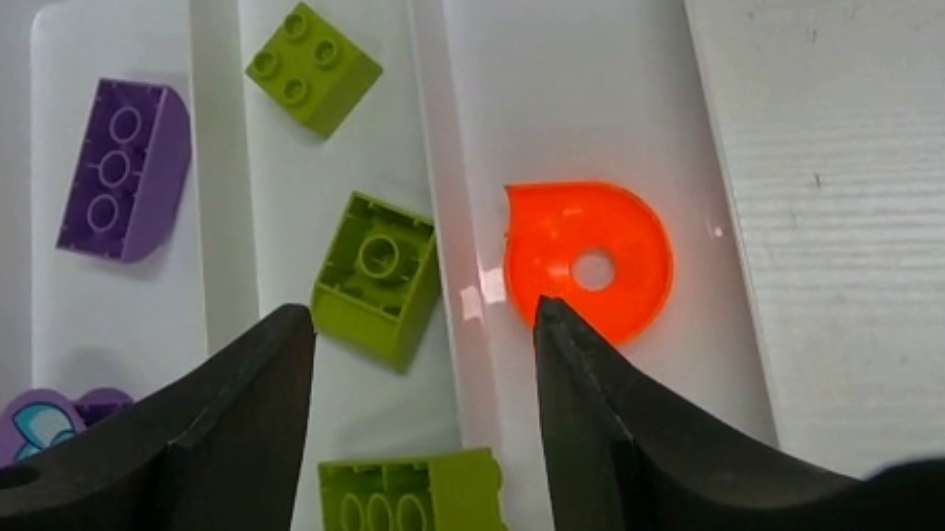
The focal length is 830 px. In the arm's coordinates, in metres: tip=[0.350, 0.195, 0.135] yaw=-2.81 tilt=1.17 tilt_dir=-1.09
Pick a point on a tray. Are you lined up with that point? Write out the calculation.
Tray: pixel (674, 124)
Going straight down, the gripper lands at: (561, 368)
Error right in the image ≈ 0.039 m
Error up in the image ≈ 0.071 m
Image right, in the arm's axes = (cos(yaw), sin(yaw)) = (cos(-2.81), sin(-2.81)) = (-0.946, -0.326)
Image up, in the arm's axes = (-sin(yaw), cos(yaw)) = (0.326, -0.946)
Move = error right × image right + error up × image up = 0.039 × (-0.946, -0.326) + 0.071 × (0.326, -0.946) = (-0.014, -0.080) m
New position = tip + move = (0.350, 0.195) + (-0.014, -0.080) = (0.336, 0.115) m
Length of the move = √((-0.014)² + (-0.080)²) = 0.081 m
Lined up (within 0.02 m)? 0.081 ≥ 0.02, so no
